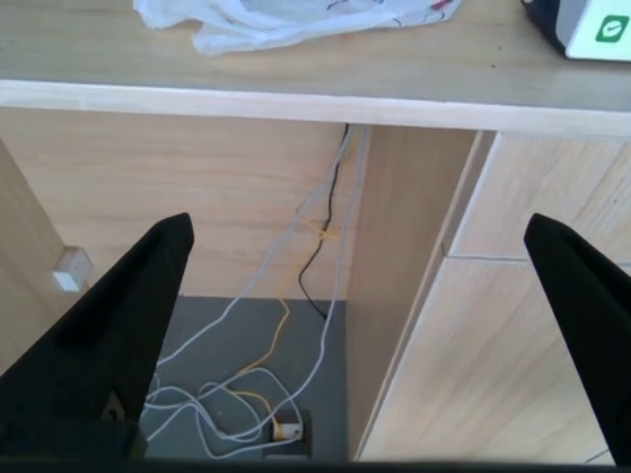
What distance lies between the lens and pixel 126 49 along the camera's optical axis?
0.299 meters

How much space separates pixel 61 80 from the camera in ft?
0.906

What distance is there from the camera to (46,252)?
103.1 cm

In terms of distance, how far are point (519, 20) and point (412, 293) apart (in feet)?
0.886

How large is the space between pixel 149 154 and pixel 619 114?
2.727 feet

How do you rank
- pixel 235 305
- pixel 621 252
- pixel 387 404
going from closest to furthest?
pixel 621 252
pixel 387 404
pixel 235 305

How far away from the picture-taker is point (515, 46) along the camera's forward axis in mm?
311

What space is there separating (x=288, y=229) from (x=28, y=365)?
0.968 m

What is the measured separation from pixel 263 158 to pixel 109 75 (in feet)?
2.017

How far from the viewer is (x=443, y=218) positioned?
0.371 metres

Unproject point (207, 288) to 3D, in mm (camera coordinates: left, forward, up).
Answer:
(311, 1235, -151)

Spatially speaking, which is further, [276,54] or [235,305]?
[235,305]

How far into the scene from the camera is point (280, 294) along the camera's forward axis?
4.071ft

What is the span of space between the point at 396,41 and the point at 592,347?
0.272 m

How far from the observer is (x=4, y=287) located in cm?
90.7

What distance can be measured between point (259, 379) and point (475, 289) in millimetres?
824

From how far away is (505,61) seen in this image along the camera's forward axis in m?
0.300

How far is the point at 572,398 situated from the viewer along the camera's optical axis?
57.0cm

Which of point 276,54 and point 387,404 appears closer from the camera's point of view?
point 276,54

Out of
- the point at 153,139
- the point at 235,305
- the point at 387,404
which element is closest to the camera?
the point at 387,404

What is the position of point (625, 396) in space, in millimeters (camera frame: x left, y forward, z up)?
(-63, 85, -32)

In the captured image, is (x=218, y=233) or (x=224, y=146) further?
(x=218, y=233)

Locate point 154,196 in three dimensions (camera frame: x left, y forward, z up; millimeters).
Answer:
(365, 984, 88)
